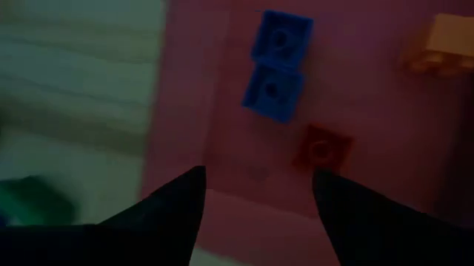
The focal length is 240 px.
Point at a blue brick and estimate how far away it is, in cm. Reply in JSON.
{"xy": [275, 66], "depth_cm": 15.6}
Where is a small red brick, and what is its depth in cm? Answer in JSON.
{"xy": [319, 146], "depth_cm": 15.8}
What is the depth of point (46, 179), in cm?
24.3
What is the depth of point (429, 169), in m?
0.156
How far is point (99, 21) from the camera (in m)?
0.219
